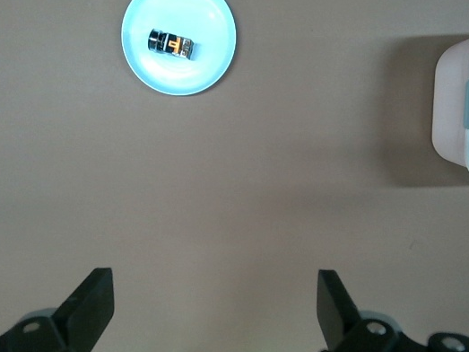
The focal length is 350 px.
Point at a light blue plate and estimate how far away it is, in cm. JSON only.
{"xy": [178, 5], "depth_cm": 56.5}
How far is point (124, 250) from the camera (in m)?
0.63
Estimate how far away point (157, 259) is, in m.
0.64
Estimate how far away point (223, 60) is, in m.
0.57
